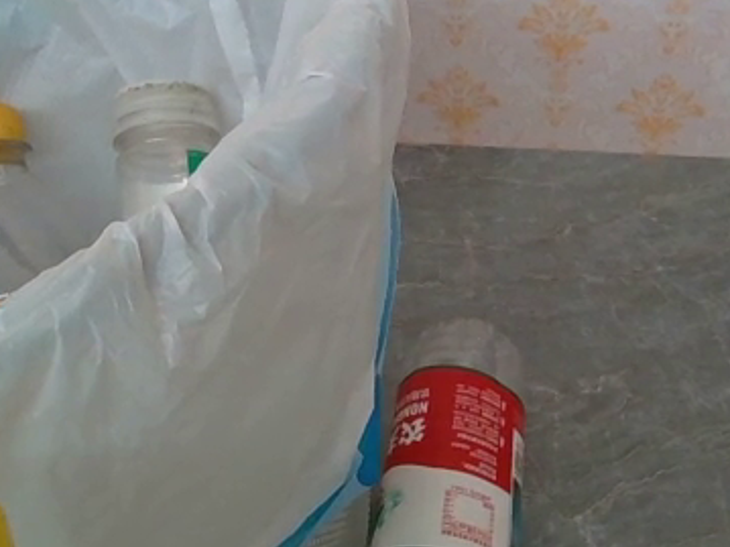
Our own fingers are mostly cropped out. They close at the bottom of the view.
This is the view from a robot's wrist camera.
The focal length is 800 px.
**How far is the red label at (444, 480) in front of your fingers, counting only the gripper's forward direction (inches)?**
7.2

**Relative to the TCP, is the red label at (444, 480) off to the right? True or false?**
true

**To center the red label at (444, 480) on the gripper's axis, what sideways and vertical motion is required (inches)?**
0.6 right; 6.3 down

